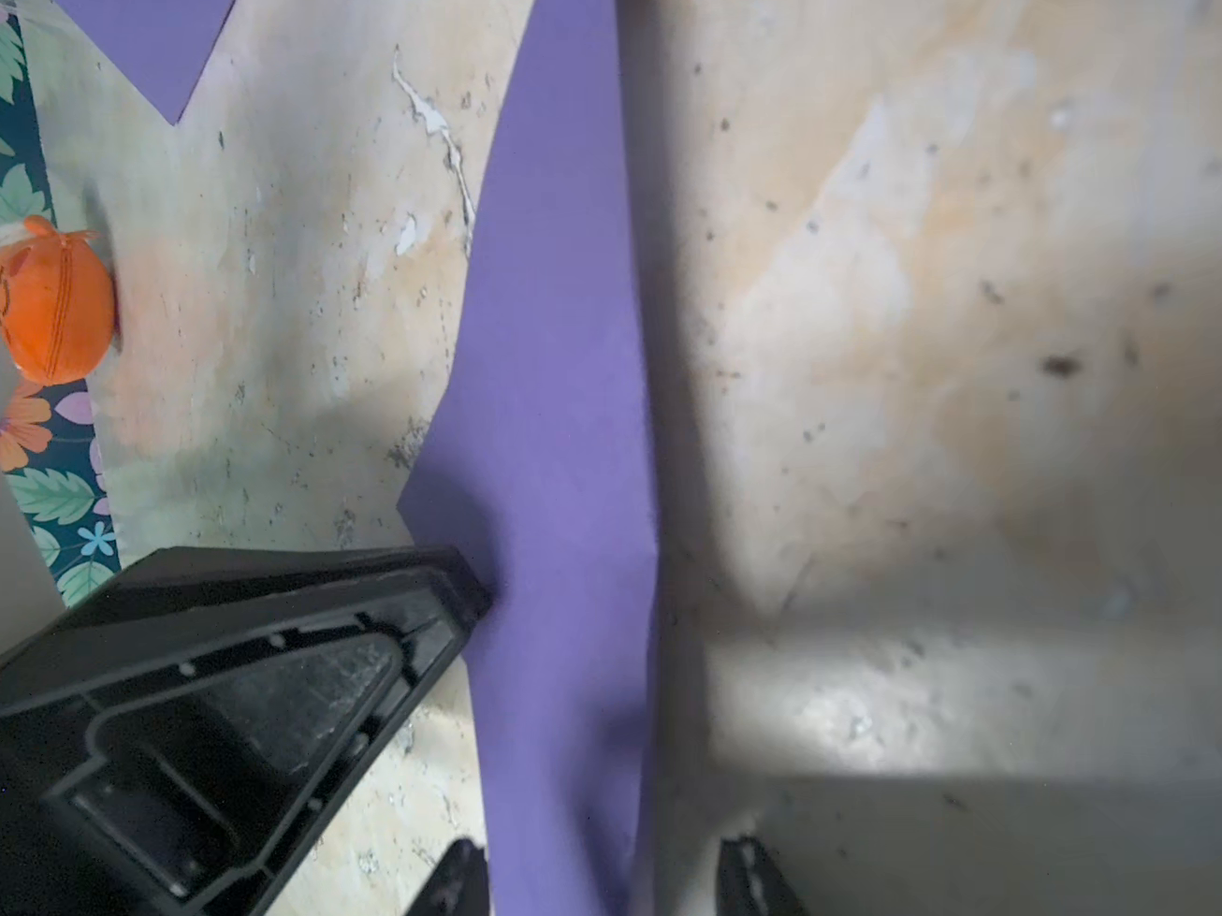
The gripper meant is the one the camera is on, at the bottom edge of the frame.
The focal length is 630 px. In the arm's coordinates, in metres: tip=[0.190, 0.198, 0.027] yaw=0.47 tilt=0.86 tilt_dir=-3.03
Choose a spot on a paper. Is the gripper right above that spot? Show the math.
Paper: at (533, 475)
Where the gripper would land: (680, 808)
Error right in the image ≈ -0.032 m
Error up in the image ≈ 0.052 m
Image right, in the arm's axes = (cos(yaw), sin(yaw)) = (cos(0.47), sin(0.47)) = (0.892, 0.453)
Image up, in the arm's axes = (-sin(yaw), cos(yaw)) = (-0.453, 0.892)
Move = error right · image right + error up · image up = -0.032 · (0.892, 0.453) + 0.052 · (-0.453, 0.892) = (-0.052, 0.032) m
Goal = tip + move = (0.190, 0.198) + (-0.052, 0.032) = (0.138, 0.230) m
Distance to move = √((-0.052)² + 0.032²) = 0.061 m
Lined up (within 0.02 m)? 0.061 ≥ 0.02, so no
